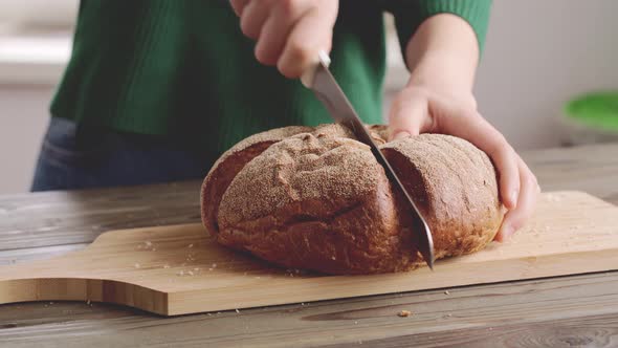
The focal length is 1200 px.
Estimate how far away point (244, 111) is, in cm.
123.1
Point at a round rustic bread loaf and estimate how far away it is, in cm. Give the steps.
Location: (348, 198)
Edges: (201, 198), (499, 200)
Apparent size = √((499 − 201)² + (200 − 198)²) = 298 px
Real size ≈ 24.0 cm
Depth = focal length × real size / apparent size = 1200 × 24.0 / 298 = 96.6 cm
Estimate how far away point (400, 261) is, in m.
0.962
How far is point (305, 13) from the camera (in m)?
1.019
